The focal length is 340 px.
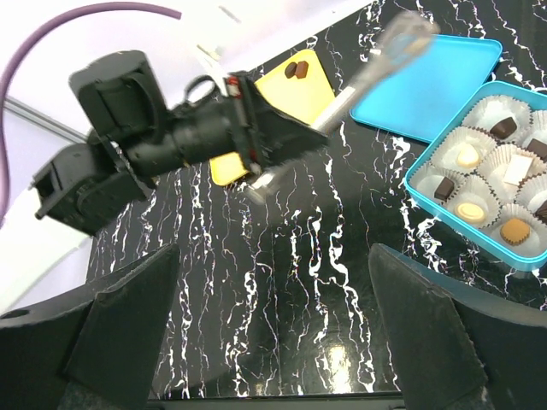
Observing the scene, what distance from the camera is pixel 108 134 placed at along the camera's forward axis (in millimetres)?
290

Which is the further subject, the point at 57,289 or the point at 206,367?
the point at 57,289

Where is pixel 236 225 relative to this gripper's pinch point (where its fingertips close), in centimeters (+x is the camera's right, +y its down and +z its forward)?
(-7.9, 1.3, 51.9)

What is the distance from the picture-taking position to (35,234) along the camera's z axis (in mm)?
298

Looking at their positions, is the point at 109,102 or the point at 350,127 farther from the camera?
the point at 350,127

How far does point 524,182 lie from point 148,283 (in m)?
0.46

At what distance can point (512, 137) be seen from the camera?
0.43 metres

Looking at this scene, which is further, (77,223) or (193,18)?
(77,223)

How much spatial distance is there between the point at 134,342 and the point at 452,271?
17.24 inches

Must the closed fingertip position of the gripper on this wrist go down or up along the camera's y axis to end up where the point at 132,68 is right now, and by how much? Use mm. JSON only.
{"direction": "up", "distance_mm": 133}

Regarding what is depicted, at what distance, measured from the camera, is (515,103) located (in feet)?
1.46

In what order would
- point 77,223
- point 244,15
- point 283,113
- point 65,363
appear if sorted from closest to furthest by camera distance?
point 65,363
point 77,223
point 283,113
point 244,15

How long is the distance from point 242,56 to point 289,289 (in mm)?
579

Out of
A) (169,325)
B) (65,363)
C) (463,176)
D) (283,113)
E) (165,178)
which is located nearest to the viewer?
(65,363)

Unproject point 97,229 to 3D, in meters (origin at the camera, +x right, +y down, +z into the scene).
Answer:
(-0.174, 0.020, 0.322)

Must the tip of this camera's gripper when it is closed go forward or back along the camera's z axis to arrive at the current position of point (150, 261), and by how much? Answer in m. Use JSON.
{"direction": "back", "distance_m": 0.031}

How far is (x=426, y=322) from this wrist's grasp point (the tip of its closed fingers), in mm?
73

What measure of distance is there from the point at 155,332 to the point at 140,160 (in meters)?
0.24

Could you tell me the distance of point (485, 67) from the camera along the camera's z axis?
509 millimetres

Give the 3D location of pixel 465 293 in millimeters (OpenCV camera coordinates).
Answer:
(49, 22, 87)

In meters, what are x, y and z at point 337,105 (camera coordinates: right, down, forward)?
(0.066, -0.113, 0.367)

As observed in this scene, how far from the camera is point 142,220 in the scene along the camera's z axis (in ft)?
2.76

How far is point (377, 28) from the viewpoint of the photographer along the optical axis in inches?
25.66

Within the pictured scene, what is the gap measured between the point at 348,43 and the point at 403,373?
70.1 centimetres

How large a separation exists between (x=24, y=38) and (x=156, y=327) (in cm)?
90.5

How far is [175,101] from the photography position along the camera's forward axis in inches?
36.40

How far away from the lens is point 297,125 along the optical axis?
1.158ft
